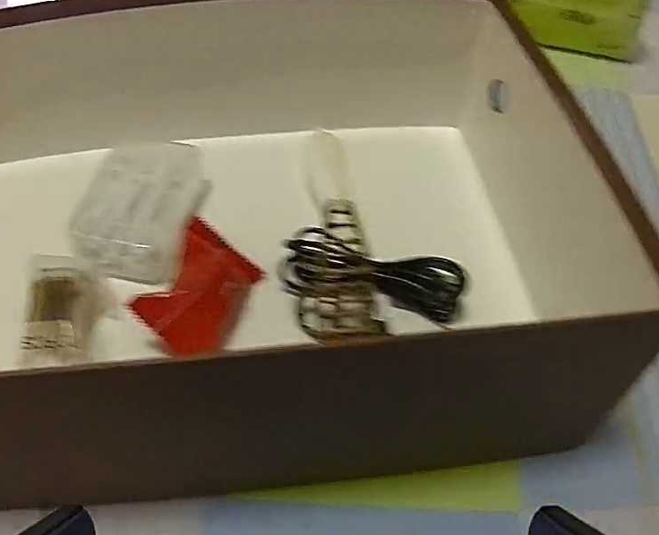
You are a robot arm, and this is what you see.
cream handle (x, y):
column 327, row 163
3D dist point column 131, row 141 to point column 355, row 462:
263 millimeters
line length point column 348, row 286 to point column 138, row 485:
141 millimeters
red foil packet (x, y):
column 198, row 289
